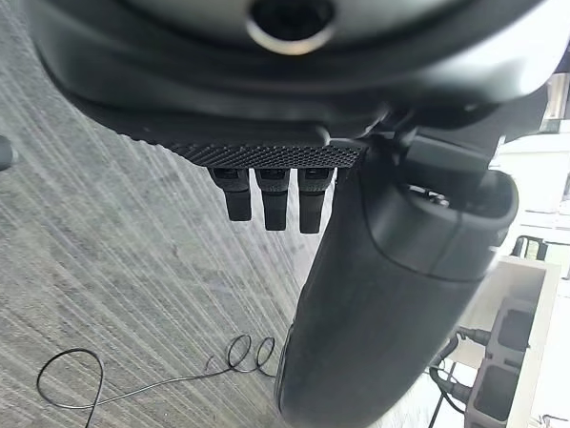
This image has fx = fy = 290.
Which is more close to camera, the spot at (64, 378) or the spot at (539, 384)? The spot at (64, 378)
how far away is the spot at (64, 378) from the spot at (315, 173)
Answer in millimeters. 726mm
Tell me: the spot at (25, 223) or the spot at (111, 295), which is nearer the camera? The spot at (25, 223)
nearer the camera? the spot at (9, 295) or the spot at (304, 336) The spot at (304, 336)
